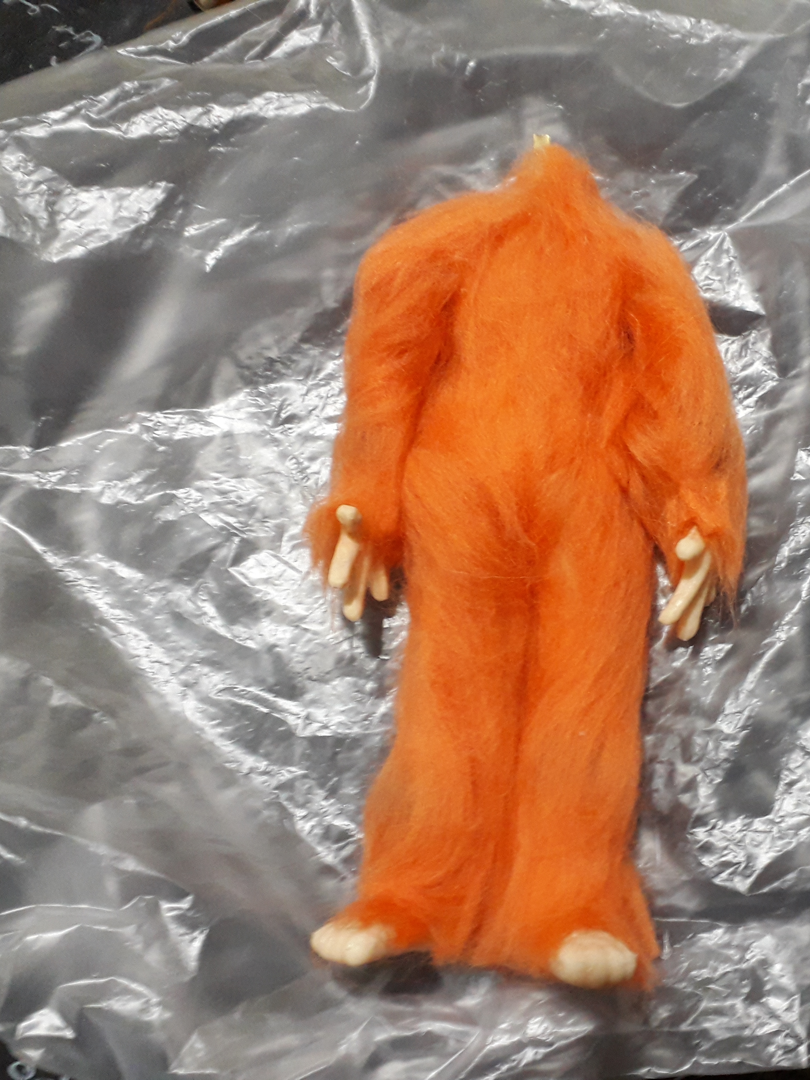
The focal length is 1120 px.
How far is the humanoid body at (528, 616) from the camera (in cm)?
34.0
